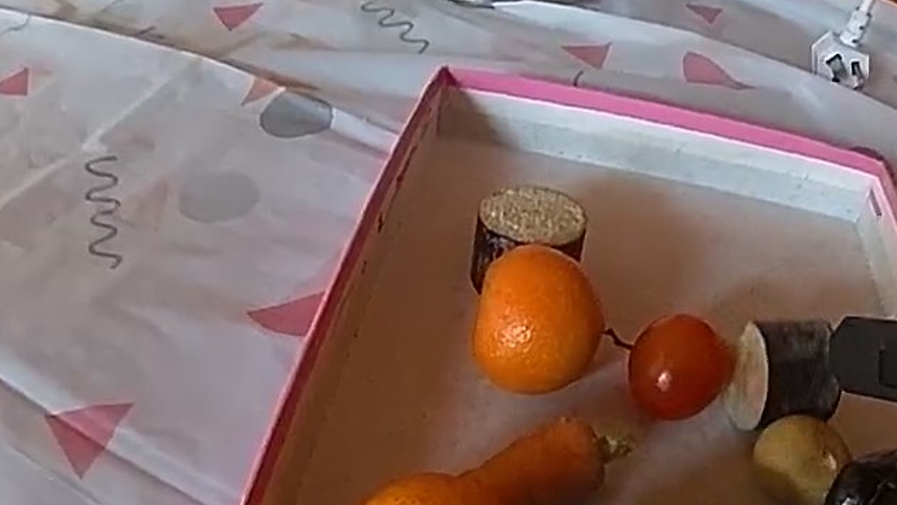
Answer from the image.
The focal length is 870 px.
If this picture were projected onto a screen, which side would the glossy red tomato located at (675, 370) be on for the audience in front: right or left?
right
The glossy red tomato located at (675, 370) should sit in the middle of the final image. Adding canvas is not allowed, only trimming: which side, right or left?
left
